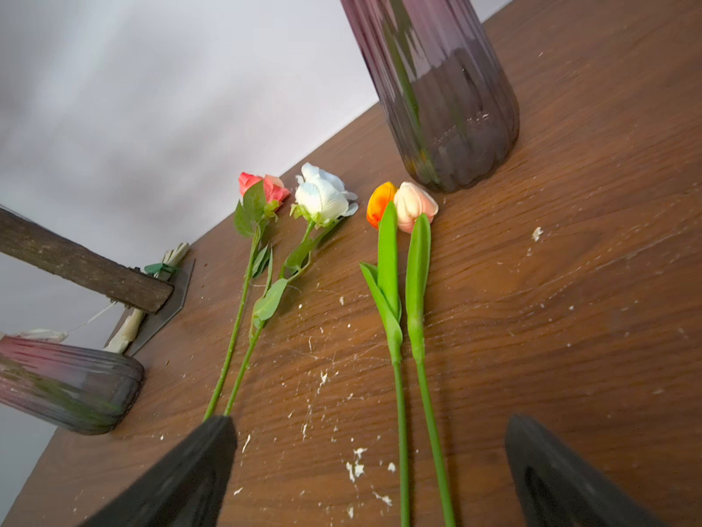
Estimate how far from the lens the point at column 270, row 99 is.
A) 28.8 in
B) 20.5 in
B
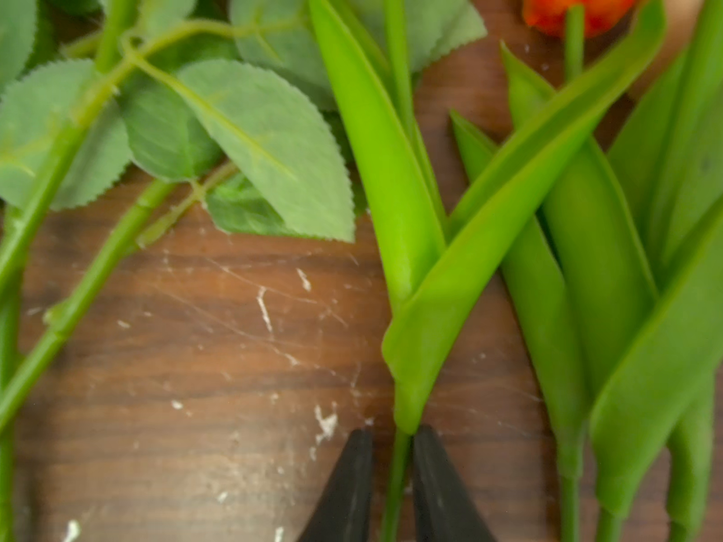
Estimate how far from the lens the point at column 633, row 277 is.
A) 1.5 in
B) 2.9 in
B
